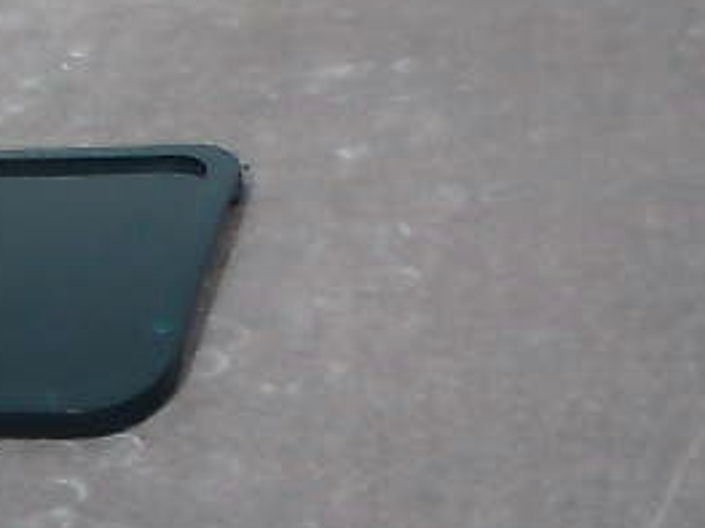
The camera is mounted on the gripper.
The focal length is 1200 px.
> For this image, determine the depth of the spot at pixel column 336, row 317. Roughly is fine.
The spot at pixel column 336, row 317 sits about 371 mm away.
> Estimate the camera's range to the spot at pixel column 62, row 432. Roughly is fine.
The depth is 328 mm.
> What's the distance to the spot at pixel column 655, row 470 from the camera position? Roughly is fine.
Roughly 305 mm from the viewpoint.
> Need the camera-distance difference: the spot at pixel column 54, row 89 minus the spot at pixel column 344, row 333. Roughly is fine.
by 171 mm
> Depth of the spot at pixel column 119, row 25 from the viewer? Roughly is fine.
It's about 600 mm away.
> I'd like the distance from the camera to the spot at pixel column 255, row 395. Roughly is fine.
Looks like 340 mm.
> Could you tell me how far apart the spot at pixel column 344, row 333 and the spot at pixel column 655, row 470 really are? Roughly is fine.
Just about 103 mm.
